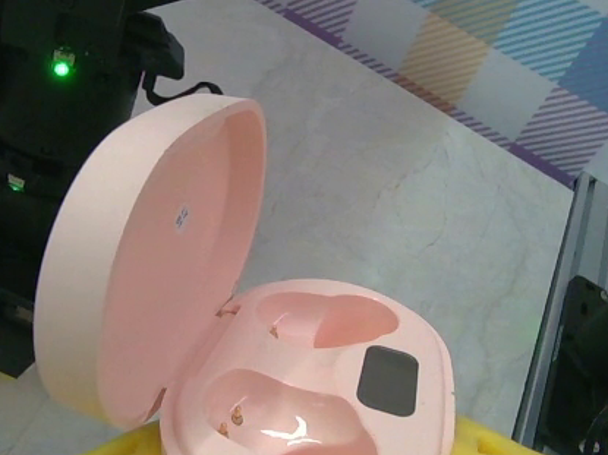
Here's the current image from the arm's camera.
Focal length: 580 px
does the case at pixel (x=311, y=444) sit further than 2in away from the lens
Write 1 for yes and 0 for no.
1
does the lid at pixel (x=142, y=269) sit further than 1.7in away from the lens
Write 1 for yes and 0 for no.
1
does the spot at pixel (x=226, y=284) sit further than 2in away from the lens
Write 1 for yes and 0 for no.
1
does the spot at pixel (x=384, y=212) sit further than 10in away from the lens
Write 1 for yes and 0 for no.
1
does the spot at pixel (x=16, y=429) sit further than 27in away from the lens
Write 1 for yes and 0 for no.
0
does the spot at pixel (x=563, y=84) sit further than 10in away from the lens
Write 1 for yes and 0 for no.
1
